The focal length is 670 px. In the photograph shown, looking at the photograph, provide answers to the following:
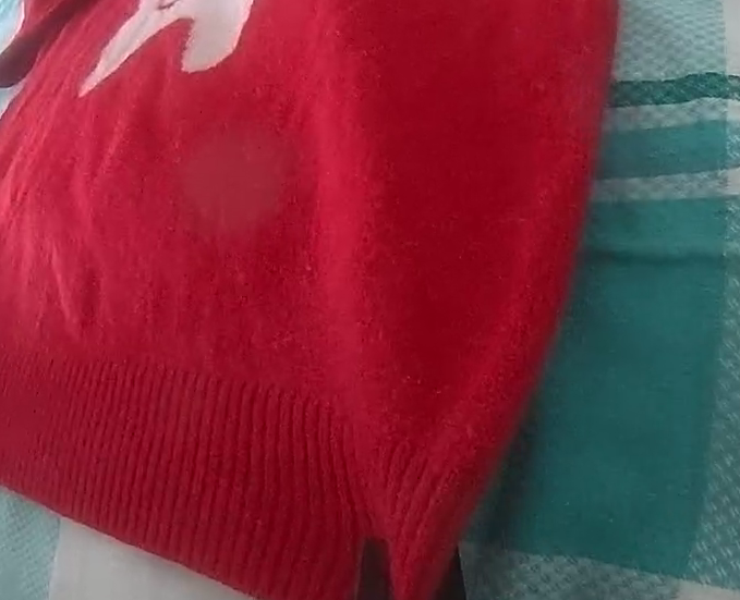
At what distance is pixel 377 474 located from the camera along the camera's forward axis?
116 millimetres

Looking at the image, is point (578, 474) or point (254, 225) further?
point (254, 225)

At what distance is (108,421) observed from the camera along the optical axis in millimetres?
170

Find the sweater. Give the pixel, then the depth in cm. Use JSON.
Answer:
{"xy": [287, 206], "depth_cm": 15.8}

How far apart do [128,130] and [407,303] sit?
0.143 metres

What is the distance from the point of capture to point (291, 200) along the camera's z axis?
0.516 feet

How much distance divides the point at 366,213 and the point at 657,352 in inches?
2.50

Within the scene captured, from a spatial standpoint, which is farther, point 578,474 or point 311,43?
point 311,43

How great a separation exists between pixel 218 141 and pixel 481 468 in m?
0.123

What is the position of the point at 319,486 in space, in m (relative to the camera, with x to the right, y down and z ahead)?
(-0.010, 0.037, 0.129)

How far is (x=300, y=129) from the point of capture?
165 mm

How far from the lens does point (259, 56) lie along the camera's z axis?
193mm

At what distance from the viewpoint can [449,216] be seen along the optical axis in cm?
12.9

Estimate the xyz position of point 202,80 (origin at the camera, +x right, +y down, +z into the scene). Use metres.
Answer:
(-0.055, -0.073, 0.207)

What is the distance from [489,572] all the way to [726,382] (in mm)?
54

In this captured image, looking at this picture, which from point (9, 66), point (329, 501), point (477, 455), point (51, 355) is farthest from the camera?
point (9, 66)

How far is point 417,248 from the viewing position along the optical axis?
129 millimetres

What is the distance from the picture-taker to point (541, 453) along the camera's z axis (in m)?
0.113
